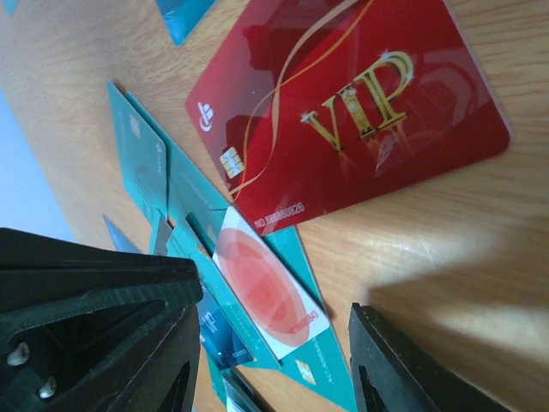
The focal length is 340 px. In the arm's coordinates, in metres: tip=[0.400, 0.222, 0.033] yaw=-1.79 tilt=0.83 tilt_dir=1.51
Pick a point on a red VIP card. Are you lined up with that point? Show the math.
Red VIP card: pixel (328, 105)
Going straight down, the gripper lands at: (320, 287)
Gap right in the image ~ -0.001 m
Gap up in the image ~ 0.058 m
Image right, in the arm's axes = (cos(yaw), sin(yaw)) = (cos(-1.79), sin(-1.79)) = (-0.217, -0.976)
Image up, in the arm's axes = (-sin(yaw), cos(yaw)) = (0.976, -0.217)
Move = gap right * image right + gap up * image up = -0.001 * (-0.217, -0.976) + 0.058 * (0.976, -0.217) = (0.057, -0.012) m
Goal = tip + move = (0.400, 0.222) + (0.057, -0.012) = (0.457, 0.210) m
Length of the move = sqrt(0.057**2 + (-0.012)**2) = 0.058 m
Lined up (within 0.02 m)? 0.058 >= 0.02, so no
